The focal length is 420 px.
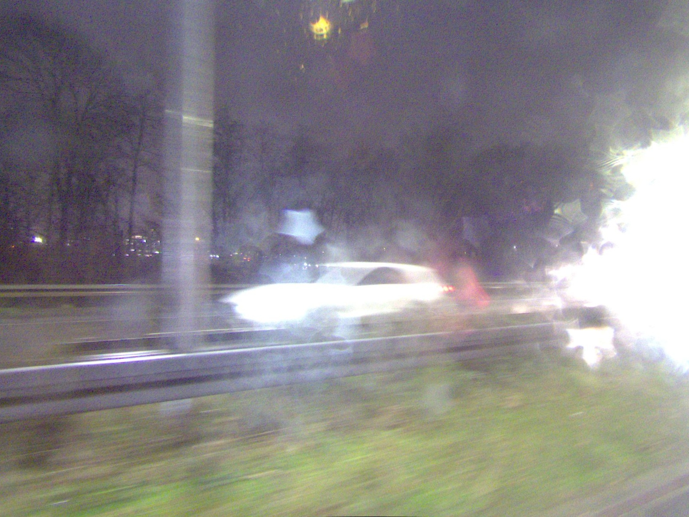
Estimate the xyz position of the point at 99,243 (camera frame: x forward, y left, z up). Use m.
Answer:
(15.67, 8.62, 0.51)

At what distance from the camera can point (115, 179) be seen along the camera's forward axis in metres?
36.0

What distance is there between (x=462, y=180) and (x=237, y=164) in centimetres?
2770

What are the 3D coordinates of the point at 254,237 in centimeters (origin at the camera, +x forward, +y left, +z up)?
(1884, 390, 87)

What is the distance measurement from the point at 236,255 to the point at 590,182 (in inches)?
1082

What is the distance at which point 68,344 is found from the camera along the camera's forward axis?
1165 centimetres

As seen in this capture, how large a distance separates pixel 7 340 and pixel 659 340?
35.0ft

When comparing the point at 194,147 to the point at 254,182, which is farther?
the point at 254,182

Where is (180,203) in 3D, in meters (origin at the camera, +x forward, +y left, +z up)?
(3.03, 1.13, 0.36)

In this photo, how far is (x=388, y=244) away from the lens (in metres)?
20.2

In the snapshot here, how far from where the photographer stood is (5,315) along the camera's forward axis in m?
10.8

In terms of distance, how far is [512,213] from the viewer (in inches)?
1357

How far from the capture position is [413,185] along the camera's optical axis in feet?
77.3

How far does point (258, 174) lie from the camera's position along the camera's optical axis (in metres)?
35.3

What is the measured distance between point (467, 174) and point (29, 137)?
31403 mm

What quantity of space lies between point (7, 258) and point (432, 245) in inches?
715

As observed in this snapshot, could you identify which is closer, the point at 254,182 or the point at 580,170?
the point at 580,170

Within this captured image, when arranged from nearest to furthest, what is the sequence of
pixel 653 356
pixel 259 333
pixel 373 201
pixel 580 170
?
1. pixel 653 356
2. pixel 259 333
3. pixel 373 201
4. pixel 580 170

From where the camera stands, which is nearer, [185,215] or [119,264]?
[185,215]

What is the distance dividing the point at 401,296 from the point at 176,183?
19.8 feet

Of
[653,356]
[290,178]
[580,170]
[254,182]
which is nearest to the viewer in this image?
[653,356]

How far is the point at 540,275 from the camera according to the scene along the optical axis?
25.3 meters

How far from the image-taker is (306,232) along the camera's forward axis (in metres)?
21.4
